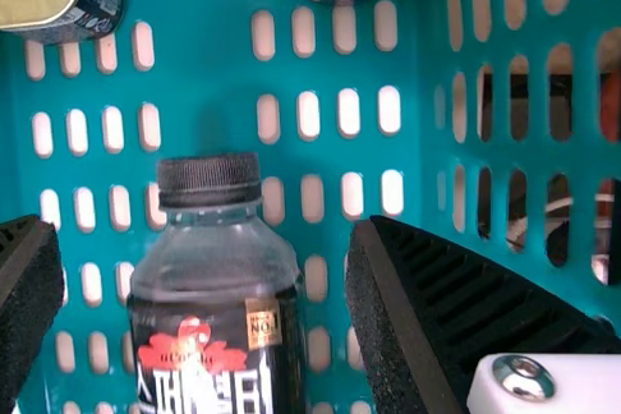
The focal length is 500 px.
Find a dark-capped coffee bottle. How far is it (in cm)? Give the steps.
Location: (201, 360)
Endpoints: (131, 335), (298, 324)
Size in the image = sqrt((298 - 131)^2 + (335 - 324)^2) = 167 px
True size: about 5.9 cm
Depth = focal length * true size / size in the image = 500 * 5.9 / 167 = 17.7 cm
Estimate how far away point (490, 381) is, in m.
0.064
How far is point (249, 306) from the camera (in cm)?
16.7
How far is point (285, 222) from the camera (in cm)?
23.0
